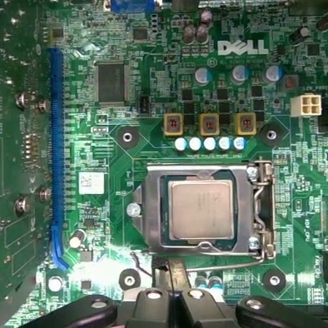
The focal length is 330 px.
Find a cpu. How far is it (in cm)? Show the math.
Location: (201, 209)
Endpoints: (170, 212), (233, 210)
Size in pixels = √((233 - 170)² + (212 - 210)²) = 63 px
Actual size ≈ 3.2 cm
Distance = focal length × actual size / size in pixels = 330 × 3.2 / 63 = 16.8 cm
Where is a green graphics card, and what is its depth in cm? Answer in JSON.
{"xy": [12, 136], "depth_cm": 12.3}
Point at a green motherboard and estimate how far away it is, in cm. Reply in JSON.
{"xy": [294, 178], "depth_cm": 17.1}
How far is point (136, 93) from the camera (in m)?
0.18
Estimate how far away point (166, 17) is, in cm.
17.7
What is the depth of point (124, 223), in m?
0.17
